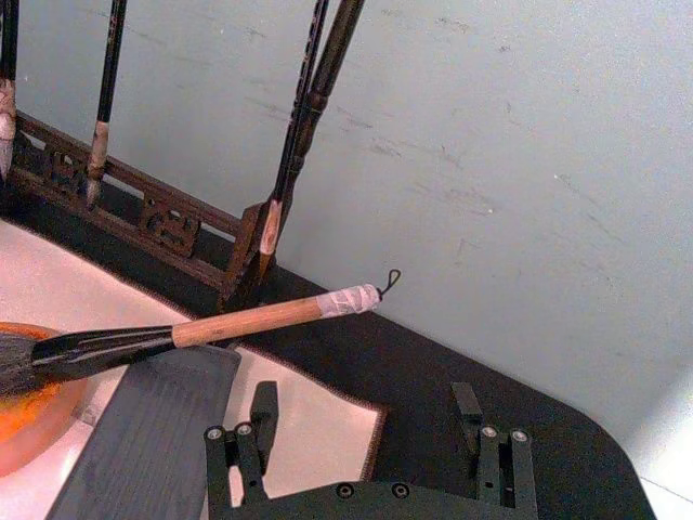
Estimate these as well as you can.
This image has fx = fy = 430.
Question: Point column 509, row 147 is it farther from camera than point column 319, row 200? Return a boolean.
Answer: False

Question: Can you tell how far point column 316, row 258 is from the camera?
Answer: Looks like 484 mm.

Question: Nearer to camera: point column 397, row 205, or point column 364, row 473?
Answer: Going with point column 364, row 473.

